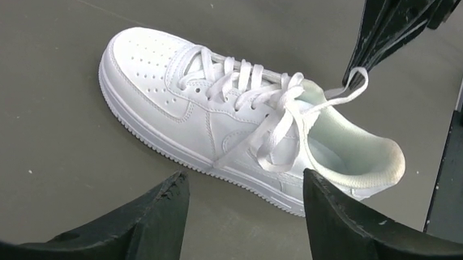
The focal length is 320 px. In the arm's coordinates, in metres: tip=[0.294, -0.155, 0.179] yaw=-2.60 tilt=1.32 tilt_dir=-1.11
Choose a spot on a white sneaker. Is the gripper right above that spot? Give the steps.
White sneaker: at (248, 125)
Where the gripper would land: (192, 230)
Error right in the picture ≈ 0.027 m
Error up in the picture ≈ 0.071 m
Picture right, in the arm's axes = (cos(yaw), sin(yaw)) = (cos(-2.60), sin(-2.60)) = (-0.857, -0.516)
Picture up, in the arm's axes = (-sin(yaw), cos(yaw)) = (0.516, -0.857)
Move = error right × picture right + error up × picture up = 0.027 × (-0.857, -0.516) + 0.071 × (0.516, -0.857) = (0.013, -0.075) m
Target = tip + move = (0.294, -0.155) + (0.013, -0.075) = (0.307, -0.230) m
Length of the move = √(0.013² + (-0.075)²) = 0.076 m
Lined up (within 0.02 m)? 0.076 ≥ 0.02, so no
